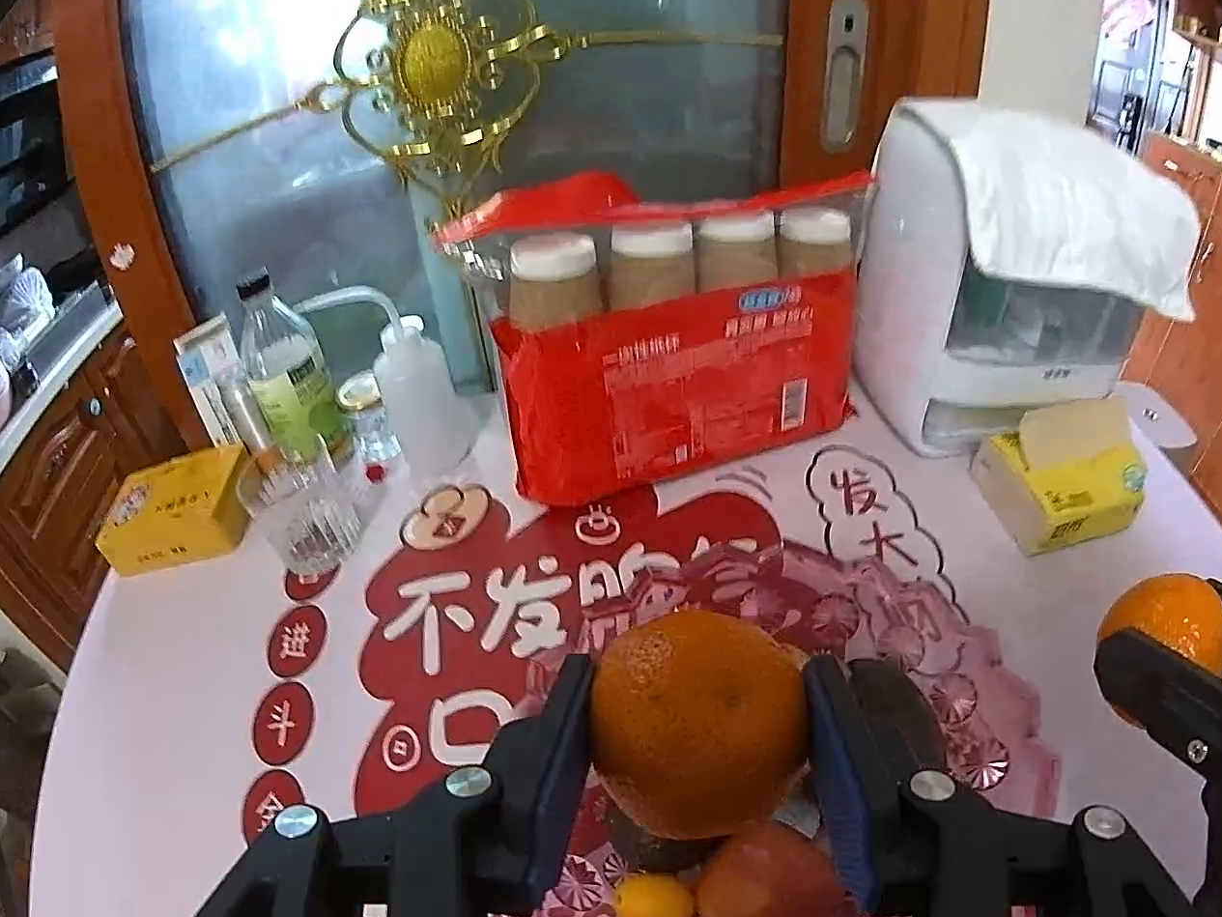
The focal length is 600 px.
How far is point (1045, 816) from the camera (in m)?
0.23
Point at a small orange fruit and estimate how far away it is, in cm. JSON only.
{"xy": [696, 710], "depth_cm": 9.7}
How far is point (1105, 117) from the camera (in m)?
1.73
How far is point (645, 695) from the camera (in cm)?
9.9
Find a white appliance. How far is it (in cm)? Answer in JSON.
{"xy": [1078, 235], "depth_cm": 32.3}
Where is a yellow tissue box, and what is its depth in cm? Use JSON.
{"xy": [1067, 479], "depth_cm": 40.3}
